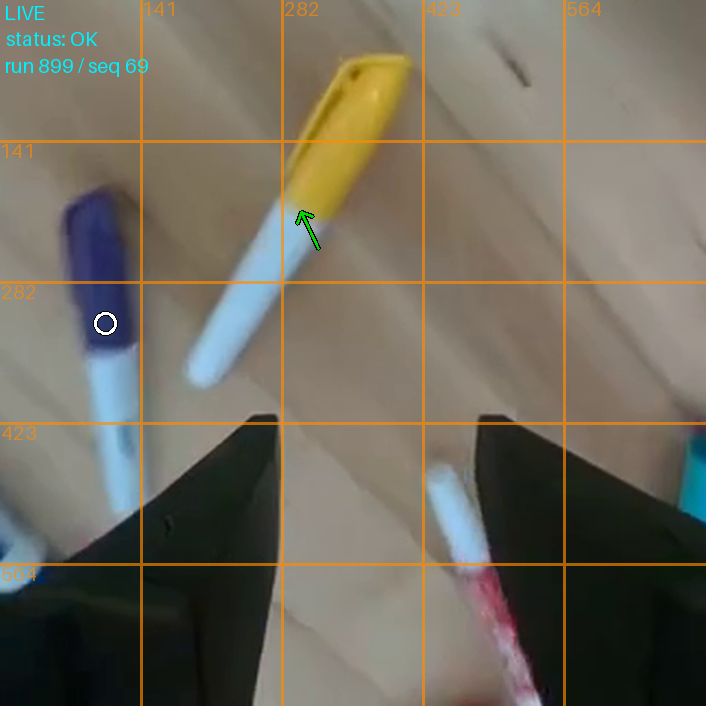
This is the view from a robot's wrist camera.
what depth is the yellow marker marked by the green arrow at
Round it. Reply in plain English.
About 6 inches from the camera.
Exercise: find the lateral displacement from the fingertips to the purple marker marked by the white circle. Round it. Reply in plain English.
2 inches to the left to line up with the purple marker marked by the white circle.
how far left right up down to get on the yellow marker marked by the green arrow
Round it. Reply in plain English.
Move 0 inches to the left and 1 inch up.
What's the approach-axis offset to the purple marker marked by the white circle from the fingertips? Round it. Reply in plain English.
Estimated 2 inches.
